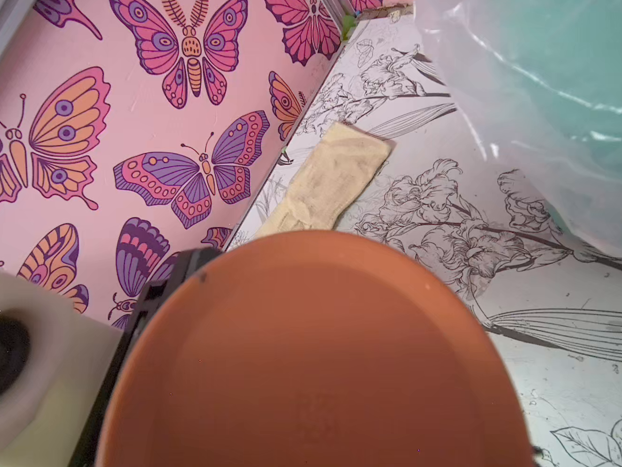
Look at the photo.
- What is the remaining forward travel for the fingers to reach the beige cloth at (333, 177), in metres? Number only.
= 0.411
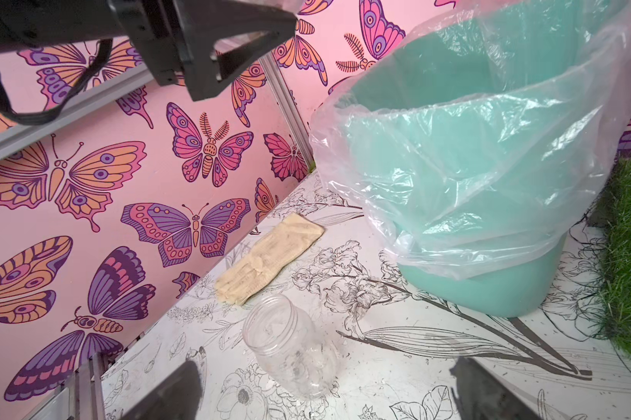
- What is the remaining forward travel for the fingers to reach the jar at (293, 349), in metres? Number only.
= 0.130
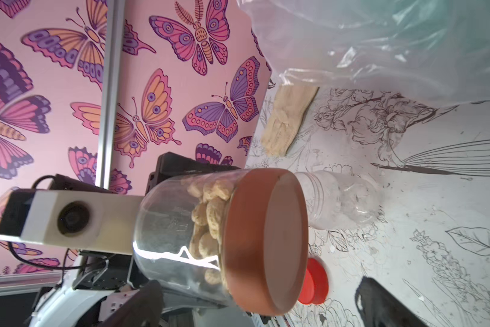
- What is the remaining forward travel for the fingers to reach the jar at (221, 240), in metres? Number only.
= 0.013
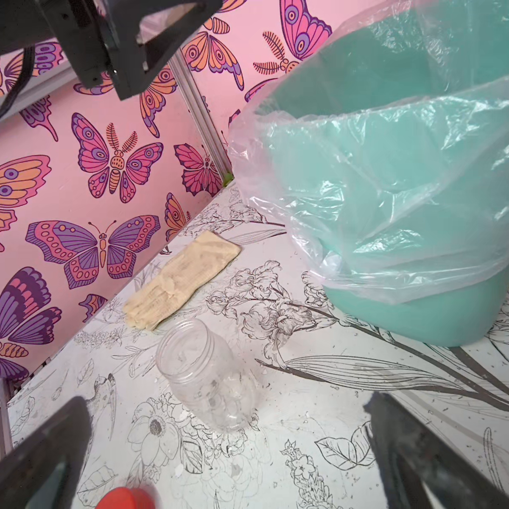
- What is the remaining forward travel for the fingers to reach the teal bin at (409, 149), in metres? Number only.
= 0.114
